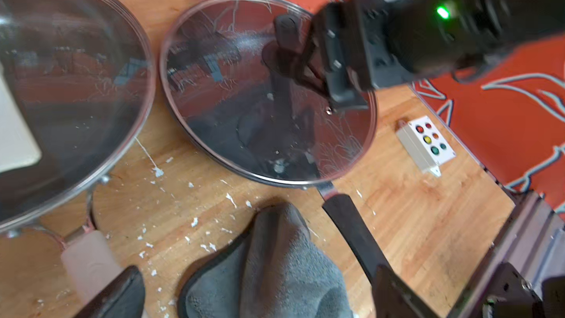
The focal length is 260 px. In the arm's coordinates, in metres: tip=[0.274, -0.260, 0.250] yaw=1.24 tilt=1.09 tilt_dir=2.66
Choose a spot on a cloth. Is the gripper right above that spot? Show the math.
Cloth: pixel (263, 303)
Where the gripper would land: (196, 305)
Offset right in the image ~ 0.054 m
Offset up in the image ~ 0.000 m
Image right, in the arm's axes = (cos(yaw), sin(yaw)) = (cos(1.24), sin(1.24)) = (0.325, 0.946)
Image up, in the arm's axes = (-sin(yaw), cos(yaw)) = (-0.946, 0.325)
Move = offset right * image right + offset up * image up = 0.054 * (0.325, 0.946) + 0.000 * (-0.946, 0.325) = (0.018, 0.051) m
New position = tip + move = (0.274, -0.260) + (0.018, 0.051) = (0.292, -0.209) m
Distance to move = sqrt(0.018**2 + 0.051**2) = 0.054 m
Lined up (within 0.02 m)? 0.054 >= 0.02, so no
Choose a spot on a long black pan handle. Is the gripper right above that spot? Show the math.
Long black pan handle: pixel (341, 209)
Where the gripper would land: (196, 305)
Offset right in the image ~ 0.138 m
Offset up in the image ~ 0.081 m
Image right, in the arm's axes = (cos(yaw), sin(yaw)) = (cos(1.24), sin(1.24)) = (0.325, 0.946)
Image up, in the arm's axes = (-sin(yaw), cos(yaw)) = (-0.946, 0.325)
Move = offset right * image right + offset up * image up = 0.138 * (0.325, 0.946) + 0.081 * (-0.946, 0.325) = (-0.032, 0.157) m
New position = tip + move = (0.274, -0.260) + (-0.032, 0.157) = (0.242, -0.103) m
Distance to move = sqrt((-0.032)**2 + 0.157**2) = 0.160 m
Lined up (within 0.02 m)? 0.160 >= 0.02, so no
